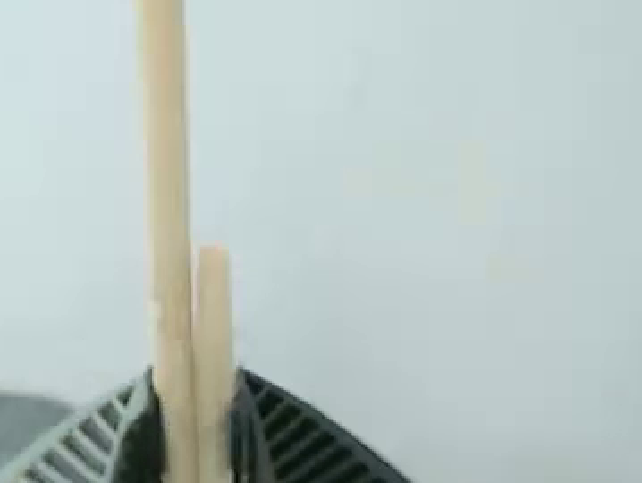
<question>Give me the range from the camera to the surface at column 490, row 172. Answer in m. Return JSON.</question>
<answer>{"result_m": 0.416}</answer>
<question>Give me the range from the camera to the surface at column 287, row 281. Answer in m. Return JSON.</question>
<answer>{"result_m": 0.453}</answer>
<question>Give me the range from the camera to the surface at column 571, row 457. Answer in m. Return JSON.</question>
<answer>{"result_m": 0.511}</answer>
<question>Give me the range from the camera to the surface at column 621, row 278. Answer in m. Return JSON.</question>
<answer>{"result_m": 0.446}</answer>
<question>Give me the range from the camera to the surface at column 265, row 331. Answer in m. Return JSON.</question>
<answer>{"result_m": 0.470}</answer>
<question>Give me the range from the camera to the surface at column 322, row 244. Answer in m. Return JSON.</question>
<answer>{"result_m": 0.440}</answer>
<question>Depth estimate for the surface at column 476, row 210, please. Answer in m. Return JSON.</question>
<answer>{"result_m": 0.427}</answer>
